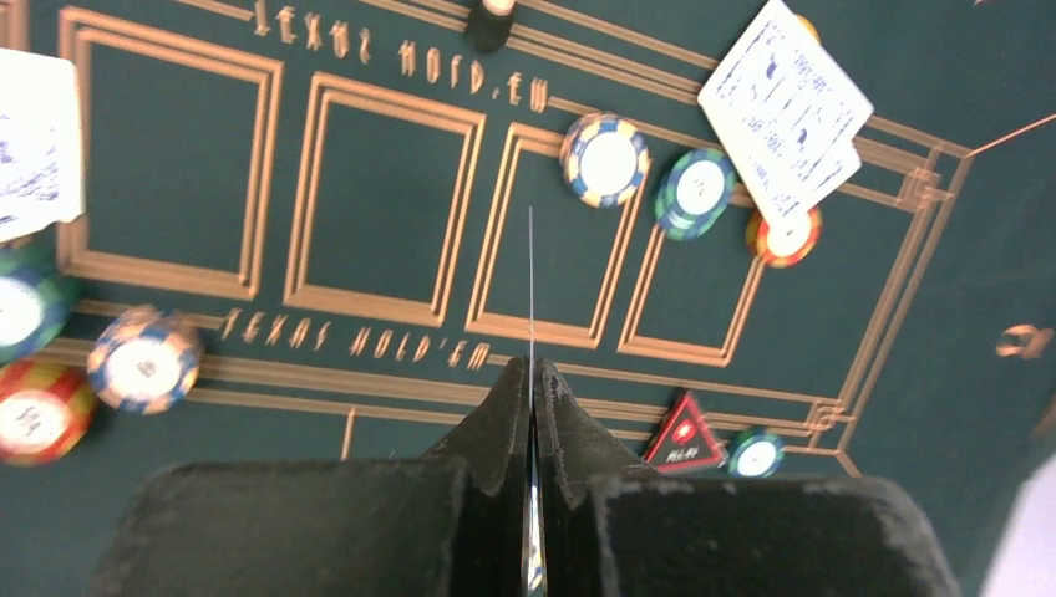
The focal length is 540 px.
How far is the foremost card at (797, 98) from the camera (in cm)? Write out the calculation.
Actual span ≈ 7.8 cm
Endpoints: (731, 156), (837, 65)
Apparent span = sqrt((837 - 731)^2 + (156 - 65)^2) = 140 px
Distance = focal length * actual span / apparent span = 540 * 7.8 / 140 = 30.1 cm
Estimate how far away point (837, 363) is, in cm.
36.8
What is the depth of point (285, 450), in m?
0.29
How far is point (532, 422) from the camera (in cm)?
10.1
